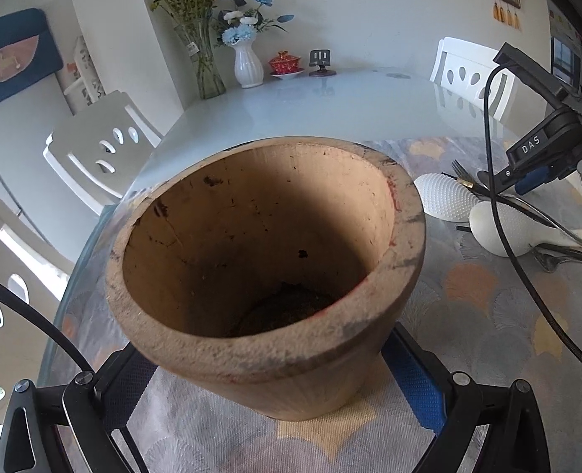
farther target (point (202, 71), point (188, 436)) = point (202, 71)
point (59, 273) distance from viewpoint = 29.1 centimeters
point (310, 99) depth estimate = 53.7 centimeters
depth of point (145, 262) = 7.7 centimeters
